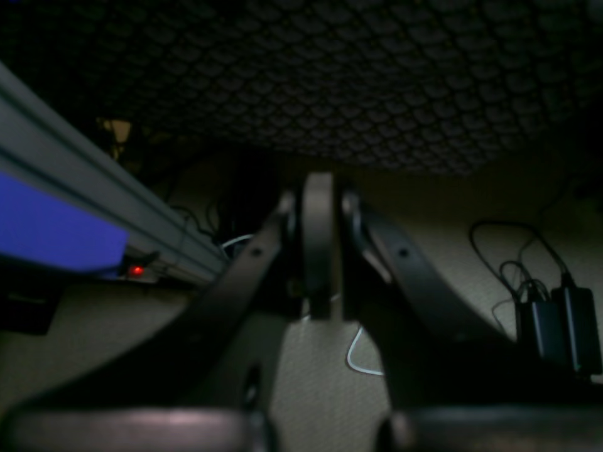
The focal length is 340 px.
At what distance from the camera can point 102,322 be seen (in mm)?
808

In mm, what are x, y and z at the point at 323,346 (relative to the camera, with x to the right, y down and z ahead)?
(51, 273, 779)

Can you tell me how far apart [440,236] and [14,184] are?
2.673 ft

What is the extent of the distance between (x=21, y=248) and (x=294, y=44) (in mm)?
264

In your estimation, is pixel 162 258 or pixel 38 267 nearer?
pixel 38 267

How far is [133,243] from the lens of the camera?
348mm

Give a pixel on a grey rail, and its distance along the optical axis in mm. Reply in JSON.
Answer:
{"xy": [55, 170], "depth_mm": 245}

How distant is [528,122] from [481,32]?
169 millimetres

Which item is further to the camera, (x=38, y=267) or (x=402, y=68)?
(x=402, y=68)

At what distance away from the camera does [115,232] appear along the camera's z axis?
0.908ft

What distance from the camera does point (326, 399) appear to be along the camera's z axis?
0.746 metres

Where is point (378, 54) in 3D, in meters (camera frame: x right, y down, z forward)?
(0.072, -0.160, 0.315)

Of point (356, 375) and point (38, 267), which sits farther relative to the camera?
point (356, 375)

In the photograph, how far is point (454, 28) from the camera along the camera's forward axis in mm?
266

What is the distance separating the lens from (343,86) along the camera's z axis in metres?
0.382

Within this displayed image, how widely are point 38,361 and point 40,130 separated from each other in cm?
77.9

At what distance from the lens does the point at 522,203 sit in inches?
33.99

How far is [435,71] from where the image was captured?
32.6 centimetres
